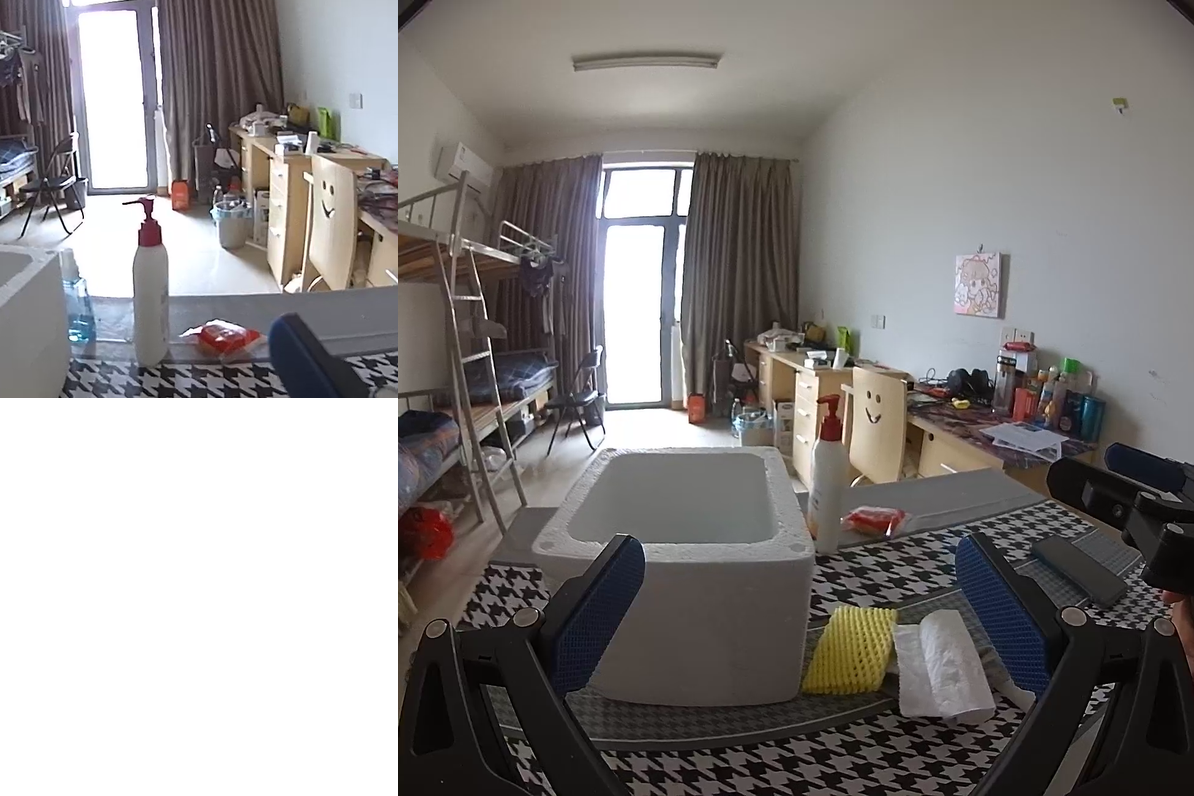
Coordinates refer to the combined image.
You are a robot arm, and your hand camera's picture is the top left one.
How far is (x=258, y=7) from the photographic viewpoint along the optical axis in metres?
3.537

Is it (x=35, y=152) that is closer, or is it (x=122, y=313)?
(x=122, y=313)

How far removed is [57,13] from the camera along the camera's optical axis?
3405 mm

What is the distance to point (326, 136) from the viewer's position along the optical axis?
255.5 centimetres

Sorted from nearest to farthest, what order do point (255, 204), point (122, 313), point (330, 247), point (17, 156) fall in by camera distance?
point (122, 313) → point (330, 247) → point (255, 204) → point (17, 156)

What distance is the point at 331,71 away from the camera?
249.5cm

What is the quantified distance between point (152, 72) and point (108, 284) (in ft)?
7.872

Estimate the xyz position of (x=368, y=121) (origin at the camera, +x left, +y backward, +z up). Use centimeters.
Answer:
(-98.1, -204.3, 43.2)

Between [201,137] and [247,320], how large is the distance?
3156mm

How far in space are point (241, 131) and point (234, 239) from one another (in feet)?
3.083

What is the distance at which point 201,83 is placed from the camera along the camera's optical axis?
3694 millimetres

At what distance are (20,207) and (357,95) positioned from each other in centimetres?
301.0

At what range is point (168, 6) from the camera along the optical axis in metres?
3.486

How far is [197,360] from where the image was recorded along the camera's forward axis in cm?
44.1

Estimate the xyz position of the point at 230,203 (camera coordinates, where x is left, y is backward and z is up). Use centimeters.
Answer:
(-22.9, -277.0, -3.3)

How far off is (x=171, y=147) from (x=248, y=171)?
120.6 cm

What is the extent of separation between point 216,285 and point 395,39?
1637 millimetres

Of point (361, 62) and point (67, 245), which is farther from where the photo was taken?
point (67, 245)

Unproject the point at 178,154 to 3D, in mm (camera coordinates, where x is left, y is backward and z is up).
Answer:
(199, -3827, 439)

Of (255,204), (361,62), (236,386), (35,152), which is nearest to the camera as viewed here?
(236,386)

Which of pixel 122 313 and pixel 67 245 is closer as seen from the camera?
pixel 122 313

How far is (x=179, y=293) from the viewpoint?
2.117m

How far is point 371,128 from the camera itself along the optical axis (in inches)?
78.99
